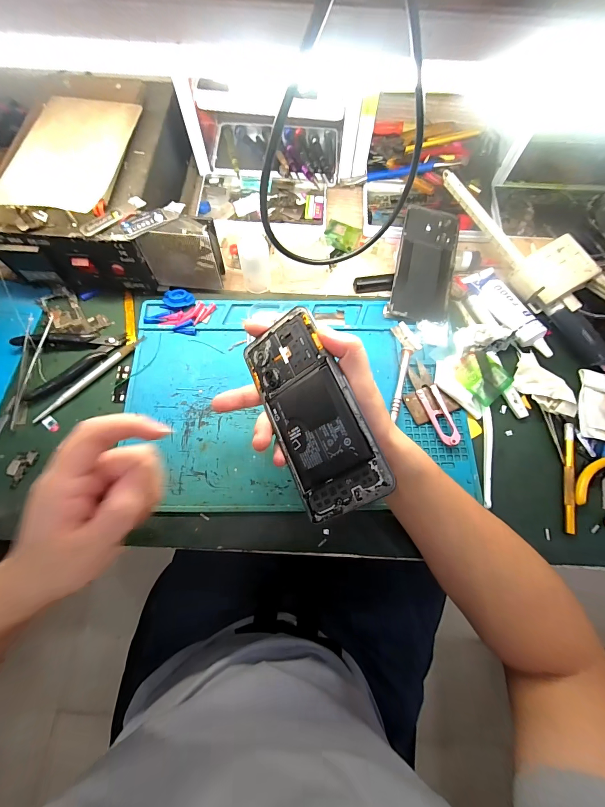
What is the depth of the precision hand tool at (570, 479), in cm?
33.4
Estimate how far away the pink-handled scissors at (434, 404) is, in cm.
35.5
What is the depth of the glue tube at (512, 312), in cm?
38.7
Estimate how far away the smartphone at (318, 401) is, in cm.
24.7
